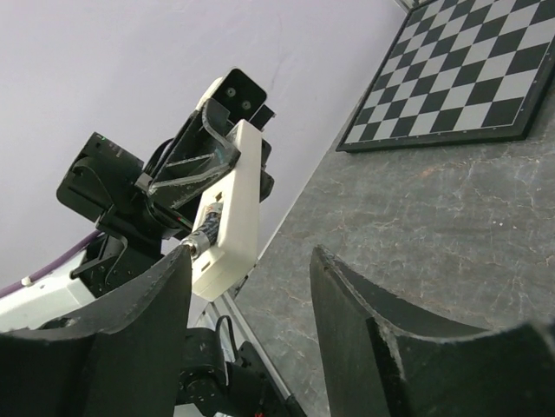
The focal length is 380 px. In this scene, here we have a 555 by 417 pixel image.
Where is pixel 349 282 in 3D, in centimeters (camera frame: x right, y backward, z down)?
(1.9, -10.4, 2.0)

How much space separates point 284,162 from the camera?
0.790m

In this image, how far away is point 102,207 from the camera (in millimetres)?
327

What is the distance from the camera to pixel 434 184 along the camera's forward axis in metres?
0.473

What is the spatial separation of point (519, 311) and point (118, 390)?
0.351m

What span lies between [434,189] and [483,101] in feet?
0.377

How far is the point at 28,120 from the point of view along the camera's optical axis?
23.71 inches

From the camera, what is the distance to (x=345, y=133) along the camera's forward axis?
2.182ft

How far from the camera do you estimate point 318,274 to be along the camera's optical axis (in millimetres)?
128

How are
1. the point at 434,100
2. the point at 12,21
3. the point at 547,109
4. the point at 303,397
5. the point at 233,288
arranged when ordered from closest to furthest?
the point at 547,109, the point at 303,397, the point at 434,100, the point at 12,21, the point at 233,288

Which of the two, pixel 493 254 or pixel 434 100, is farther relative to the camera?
pixel 434 100

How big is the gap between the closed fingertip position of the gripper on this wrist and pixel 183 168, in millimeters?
129

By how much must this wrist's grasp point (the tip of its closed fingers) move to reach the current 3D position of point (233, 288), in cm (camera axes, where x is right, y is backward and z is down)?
(-7.9, -60.9, 14.6)

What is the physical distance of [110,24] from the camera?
0.619m

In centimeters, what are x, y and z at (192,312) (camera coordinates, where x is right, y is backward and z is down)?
(-18.5, -79.9, 22.4)

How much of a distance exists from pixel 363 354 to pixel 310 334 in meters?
0.452

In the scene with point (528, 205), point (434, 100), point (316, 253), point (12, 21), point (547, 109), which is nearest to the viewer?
point (316, 253)

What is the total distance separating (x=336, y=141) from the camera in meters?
0.724

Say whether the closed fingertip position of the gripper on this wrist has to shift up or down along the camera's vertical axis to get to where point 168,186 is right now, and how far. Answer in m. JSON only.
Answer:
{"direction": "up", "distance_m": 0.032}

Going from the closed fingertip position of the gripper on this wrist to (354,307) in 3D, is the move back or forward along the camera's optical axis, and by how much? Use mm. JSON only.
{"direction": "back", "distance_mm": 62}

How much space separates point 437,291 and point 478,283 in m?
0.041

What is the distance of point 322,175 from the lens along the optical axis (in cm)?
70.4

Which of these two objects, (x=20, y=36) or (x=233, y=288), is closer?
(x=20, y=36)

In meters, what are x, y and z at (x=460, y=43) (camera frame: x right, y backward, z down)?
(0.257, -0.543, -0.233)

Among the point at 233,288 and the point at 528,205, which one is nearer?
the point at 528,205

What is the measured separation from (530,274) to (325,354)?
0.968 feet

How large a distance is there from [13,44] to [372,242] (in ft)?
2.082
